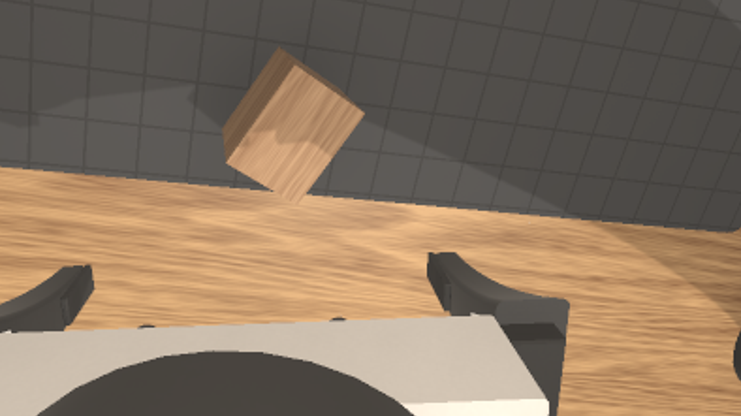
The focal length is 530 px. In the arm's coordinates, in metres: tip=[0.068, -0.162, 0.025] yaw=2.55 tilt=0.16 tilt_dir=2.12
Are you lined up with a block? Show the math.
Block: at (288, 127)
Spot straight below the gripper: (240, 161)
Error right in the picture ≈ 0.016 m
Error up in the picture ≈ 0.026 m
Picture right, in the arm's axes = (cos(yaw), sin(yaw)) = (cos(2.55), sin(2.55)) = (-0.830, 0.558)
Picture up, in the arm's axes = (-sin(yaw), cos(yaw)) = (-0.558, -0.830)
Move = error right × picture right + error up × picture up = 0.016 × (-0.830, 0.558) + 0.026 × (-0.558, -0.830) = (-0.028, -0.013) m
Target = tip + move = (0.068, -0.162) + (-0.028, -0.013) = (0.040, -0.175) m
Length of the move = √((-0.028)² + (-0.013)²) = 0.031 m
Lined up (within 0.02 m)? 0.031 ≥ 0.02, so no
